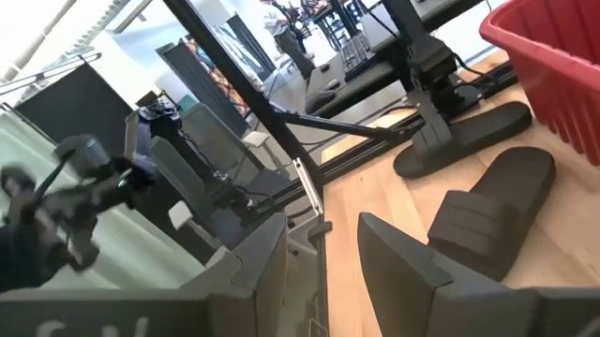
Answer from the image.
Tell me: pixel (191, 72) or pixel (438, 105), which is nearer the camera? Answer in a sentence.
Pretty sure it's pixel (438, 105).
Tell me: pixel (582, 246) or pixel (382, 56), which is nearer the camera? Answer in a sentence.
Pretty sure it's pixel (582, 246).
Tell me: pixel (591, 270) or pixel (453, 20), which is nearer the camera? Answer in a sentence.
Pretty sure it's pixel (591, 270).
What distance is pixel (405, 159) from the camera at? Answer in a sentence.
It's 62.6 cm away.
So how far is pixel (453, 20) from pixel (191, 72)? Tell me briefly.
418.5 cm
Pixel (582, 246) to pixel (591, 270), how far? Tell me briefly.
3.1 cm
